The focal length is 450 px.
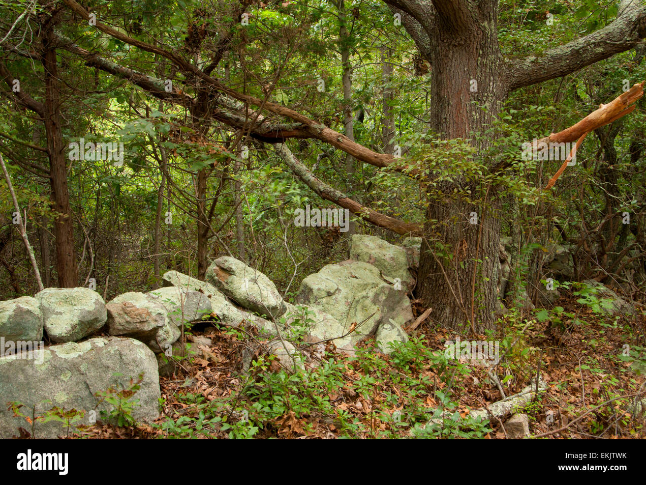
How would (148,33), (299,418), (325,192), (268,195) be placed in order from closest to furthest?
(299,418)
(268,195)
(148,33)
(325,192)

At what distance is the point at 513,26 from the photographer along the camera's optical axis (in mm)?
7716

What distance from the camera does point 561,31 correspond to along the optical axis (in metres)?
7.26

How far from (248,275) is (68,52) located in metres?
4.38

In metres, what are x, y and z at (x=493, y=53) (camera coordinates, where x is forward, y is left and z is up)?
(6.47, -2.44, 2.70)

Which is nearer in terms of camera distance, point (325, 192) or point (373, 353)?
point (373, 353)

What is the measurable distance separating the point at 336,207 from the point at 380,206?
121 centimetres

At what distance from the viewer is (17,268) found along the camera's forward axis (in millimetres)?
7806

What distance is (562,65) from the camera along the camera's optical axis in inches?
259

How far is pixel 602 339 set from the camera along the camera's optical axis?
6.26 metres

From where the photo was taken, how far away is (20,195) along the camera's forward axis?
546 cm

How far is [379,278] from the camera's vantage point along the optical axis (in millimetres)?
6920

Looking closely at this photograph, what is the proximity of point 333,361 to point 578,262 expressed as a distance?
21.5 ft

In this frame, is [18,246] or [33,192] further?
[18,246]

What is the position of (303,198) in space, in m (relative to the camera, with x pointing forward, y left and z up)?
(6.64, 0.28, 0.65)

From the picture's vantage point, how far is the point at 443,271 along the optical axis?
19.7ft

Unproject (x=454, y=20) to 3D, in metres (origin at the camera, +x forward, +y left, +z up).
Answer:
(6.18, -1.80, 3.03)

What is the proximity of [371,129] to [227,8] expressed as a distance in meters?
4.82

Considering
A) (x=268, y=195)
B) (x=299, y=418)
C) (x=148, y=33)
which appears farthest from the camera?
(x=148, y=33)

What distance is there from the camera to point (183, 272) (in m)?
8.04

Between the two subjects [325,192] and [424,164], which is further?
[325,192]

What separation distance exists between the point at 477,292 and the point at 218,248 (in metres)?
4.69

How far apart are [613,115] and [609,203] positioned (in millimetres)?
3778
